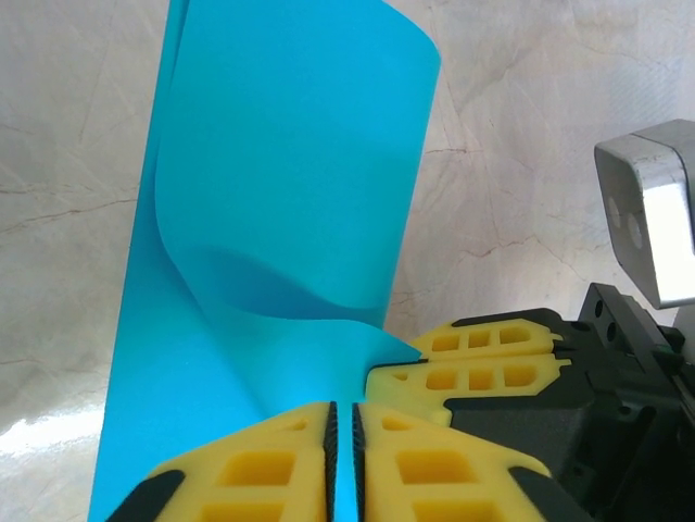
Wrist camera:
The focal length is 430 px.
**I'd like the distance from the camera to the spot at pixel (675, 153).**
0.098 metres.

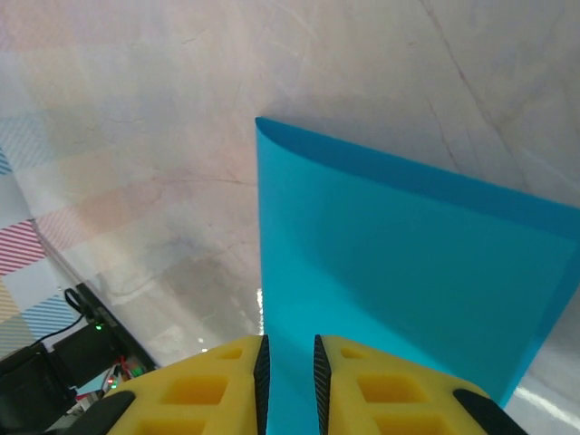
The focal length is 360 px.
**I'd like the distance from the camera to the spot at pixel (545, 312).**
0.077 metres.

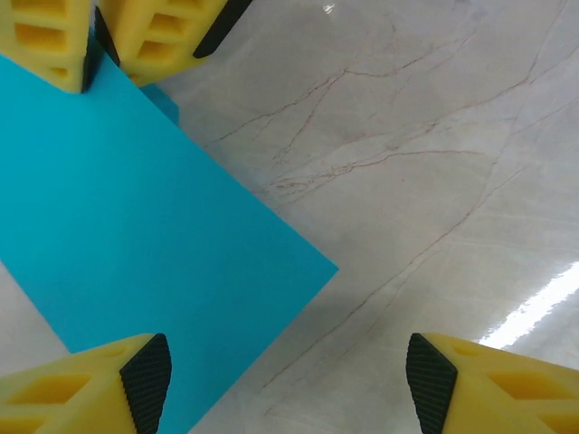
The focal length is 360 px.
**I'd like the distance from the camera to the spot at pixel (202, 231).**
0.104 metres.

